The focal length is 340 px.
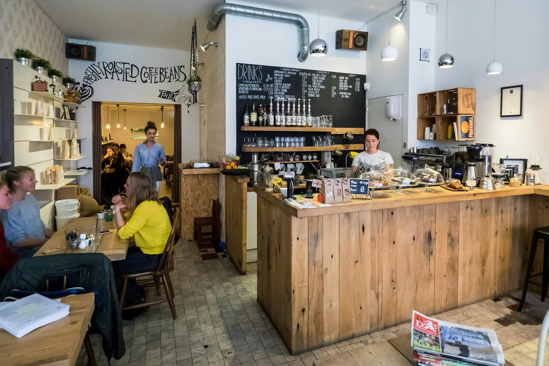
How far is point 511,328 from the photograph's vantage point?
9.52ft

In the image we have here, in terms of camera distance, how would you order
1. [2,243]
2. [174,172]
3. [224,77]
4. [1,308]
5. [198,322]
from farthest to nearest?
1. [174,172]
2. [224,77]
3. [198,322]
4. [2,243]
5. [1,308]

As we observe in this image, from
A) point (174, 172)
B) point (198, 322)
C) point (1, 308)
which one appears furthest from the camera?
point (174, 172)

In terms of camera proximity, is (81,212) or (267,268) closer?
(267,268)

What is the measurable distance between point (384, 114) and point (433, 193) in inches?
113

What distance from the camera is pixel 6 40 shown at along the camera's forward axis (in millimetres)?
4176

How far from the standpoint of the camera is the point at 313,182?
284cm

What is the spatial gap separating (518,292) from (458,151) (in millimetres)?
1938

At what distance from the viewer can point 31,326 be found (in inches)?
54.1

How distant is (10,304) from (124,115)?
14.2 meters

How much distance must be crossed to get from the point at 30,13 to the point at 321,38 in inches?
170

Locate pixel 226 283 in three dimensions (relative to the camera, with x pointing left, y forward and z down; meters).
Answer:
(0.53, 3.84, 1.13)

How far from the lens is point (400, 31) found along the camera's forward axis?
5.16 m

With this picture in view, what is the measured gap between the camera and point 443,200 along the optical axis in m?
2.89

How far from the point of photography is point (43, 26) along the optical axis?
5488 millimetres

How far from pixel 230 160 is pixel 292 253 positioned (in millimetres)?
2634

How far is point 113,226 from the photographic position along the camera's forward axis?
305cm

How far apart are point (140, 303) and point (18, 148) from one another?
7.81 ft

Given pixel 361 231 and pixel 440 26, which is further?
pixel 440 26

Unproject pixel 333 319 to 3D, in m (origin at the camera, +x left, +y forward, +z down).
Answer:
(-0.45, 2.64, 1.05)

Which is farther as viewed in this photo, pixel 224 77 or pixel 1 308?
pixel 224 77

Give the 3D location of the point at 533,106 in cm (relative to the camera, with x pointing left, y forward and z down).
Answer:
(-298, 397, -88)

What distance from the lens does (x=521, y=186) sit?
3.40 m
